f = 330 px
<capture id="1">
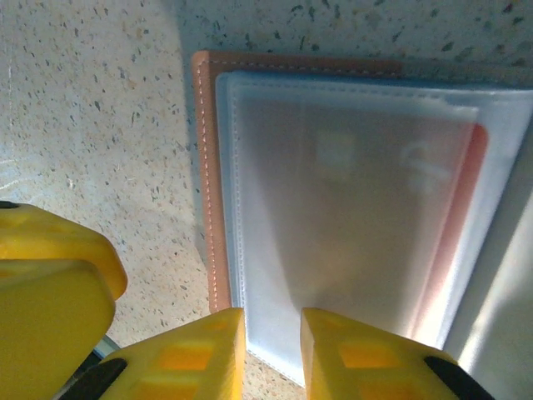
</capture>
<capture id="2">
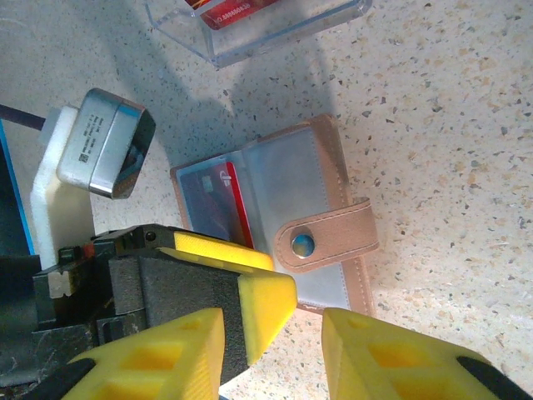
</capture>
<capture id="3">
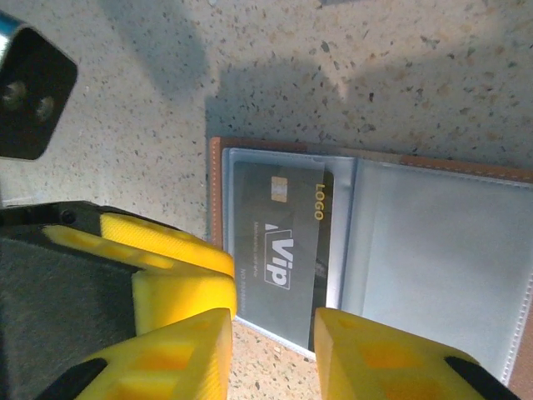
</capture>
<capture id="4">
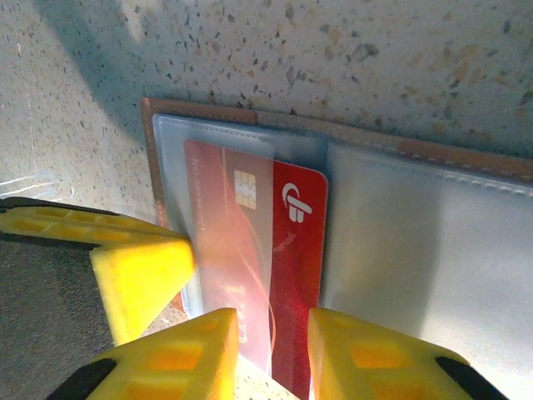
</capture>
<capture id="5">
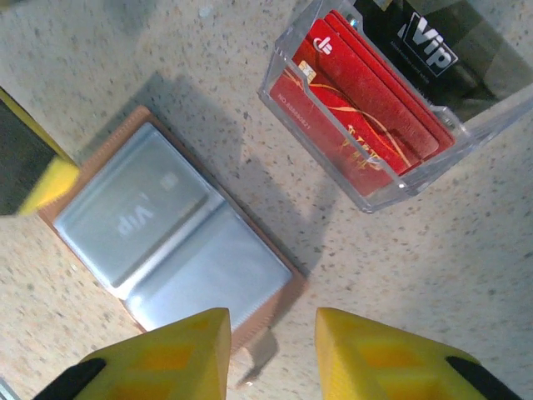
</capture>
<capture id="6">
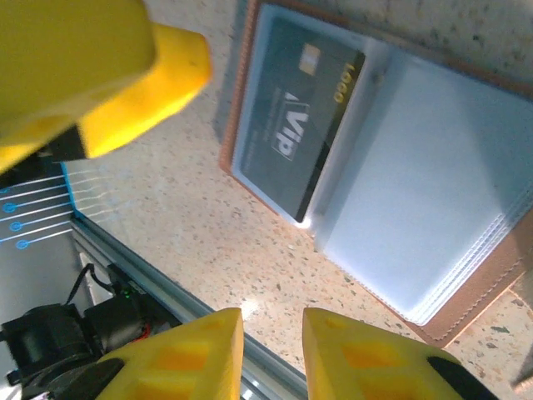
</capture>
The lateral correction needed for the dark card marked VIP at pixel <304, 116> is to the right.
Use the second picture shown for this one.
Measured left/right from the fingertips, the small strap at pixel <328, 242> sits 1 in right.
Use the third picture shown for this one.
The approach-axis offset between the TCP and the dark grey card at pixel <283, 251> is 2 in.
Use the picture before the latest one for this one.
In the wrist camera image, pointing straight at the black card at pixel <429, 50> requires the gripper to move up.
